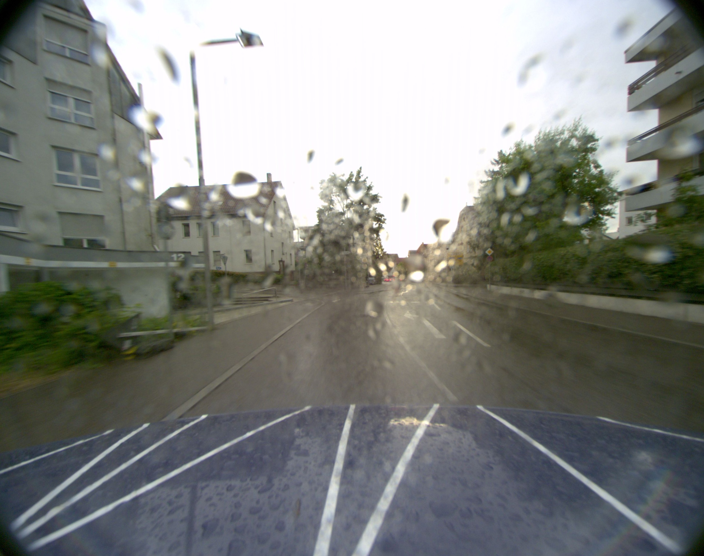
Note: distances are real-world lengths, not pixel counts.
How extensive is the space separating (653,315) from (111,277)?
19.2m

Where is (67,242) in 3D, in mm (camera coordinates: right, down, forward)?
(-12228, -1660, 10578)

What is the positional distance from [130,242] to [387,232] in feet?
78.6

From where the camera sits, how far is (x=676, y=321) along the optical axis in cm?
657

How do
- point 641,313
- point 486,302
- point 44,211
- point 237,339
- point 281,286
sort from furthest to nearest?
point 281,286 > point 486,302 > point 44,211 > point 641,313 > point 237,339

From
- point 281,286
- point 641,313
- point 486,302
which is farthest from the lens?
point 281,286

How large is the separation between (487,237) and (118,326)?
35.4 metres

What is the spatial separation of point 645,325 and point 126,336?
513 inches

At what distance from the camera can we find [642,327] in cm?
716

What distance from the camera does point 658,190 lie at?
1229 centimetres

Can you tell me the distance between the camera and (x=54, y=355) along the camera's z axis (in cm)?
476

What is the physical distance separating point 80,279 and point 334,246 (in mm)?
23701

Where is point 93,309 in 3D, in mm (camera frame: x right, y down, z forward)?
(-5296, 581, 5033)

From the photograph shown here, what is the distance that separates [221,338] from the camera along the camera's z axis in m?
6.65

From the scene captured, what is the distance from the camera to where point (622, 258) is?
7.98 m

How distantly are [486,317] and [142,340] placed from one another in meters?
10.9

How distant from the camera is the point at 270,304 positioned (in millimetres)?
14447

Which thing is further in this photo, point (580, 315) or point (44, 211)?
point (44, 211)

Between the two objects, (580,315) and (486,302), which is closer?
(580,315)

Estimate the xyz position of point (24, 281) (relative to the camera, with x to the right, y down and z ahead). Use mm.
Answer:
(-11977, 9, 9003)

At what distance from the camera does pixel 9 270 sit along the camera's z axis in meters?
5.87

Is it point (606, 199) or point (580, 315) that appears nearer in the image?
point (580, 315)

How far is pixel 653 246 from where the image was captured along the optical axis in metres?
7.05
